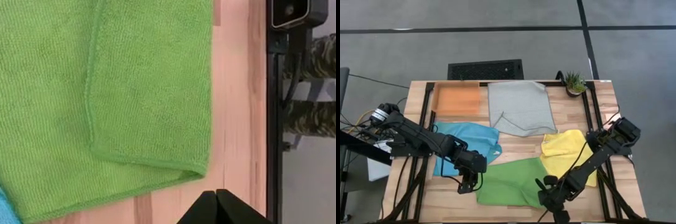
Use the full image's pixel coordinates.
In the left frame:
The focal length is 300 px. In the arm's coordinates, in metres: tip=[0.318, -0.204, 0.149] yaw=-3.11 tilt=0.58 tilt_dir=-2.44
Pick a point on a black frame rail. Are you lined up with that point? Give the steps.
Black frame rail: at (273, 120)
Spot straight below the gripper: (114, 175)
Gap right in the image ≈ 0.167 m
Gap up in the image ≈ 0.051 m
Image right, in the arm's axes = (cos(yaw), sin(yaw)) = (cos(-3.11), sin(-3.11)) = (-1.000, -0.032)
Image up, in the arm's axes = (-sin(yaw), cos(yaw)) = (0.032, -1.000)
Move = gap right × image right + gap up × image up = 0.167 × (-1.000, -0.032) + 0.051 × (0.032, -1.000) = (-0.165, -0.056) m
New position = tip + move = (0.318, -0.204) + (-0.165, -0.056) = (0.153, -0.260) m
Distance to move = √((-0.165)² + (-0.056)²) = 0.174 m
Lined up (within 0.02 m)? 0.174 ≥ 0.02, so no
